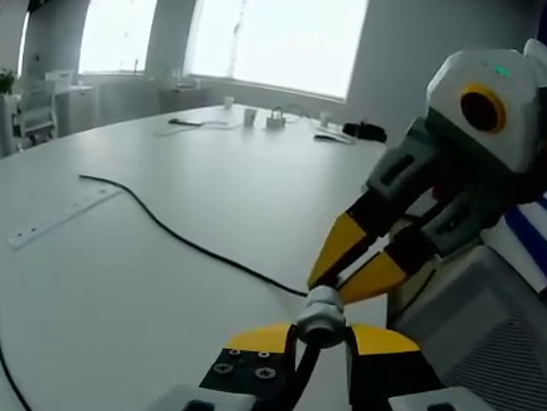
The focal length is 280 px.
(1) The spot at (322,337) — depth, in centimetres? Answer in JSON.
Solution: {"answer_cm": 11}
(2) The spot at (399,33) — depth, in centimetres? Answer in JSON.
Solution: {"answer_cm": 187}
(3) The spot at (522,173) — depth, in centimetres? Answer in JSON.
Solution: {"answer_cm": 11}
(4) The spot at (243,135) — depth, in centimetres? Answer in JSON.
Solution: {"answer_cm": 119}
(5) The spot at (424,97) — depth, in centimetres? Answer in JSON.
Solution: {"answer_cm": 198}
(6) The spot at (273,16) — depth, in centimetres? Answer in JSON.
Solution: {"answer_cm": 230}
